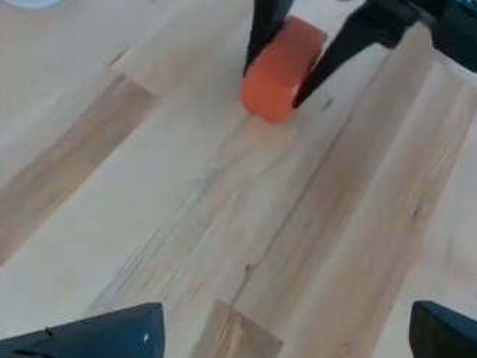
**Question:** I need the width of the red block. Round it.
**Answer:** ~3 centimetres

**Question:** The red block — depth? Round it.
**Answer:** ~28 centimetres

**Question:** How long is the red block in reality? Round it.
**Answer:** ~6 centimetres

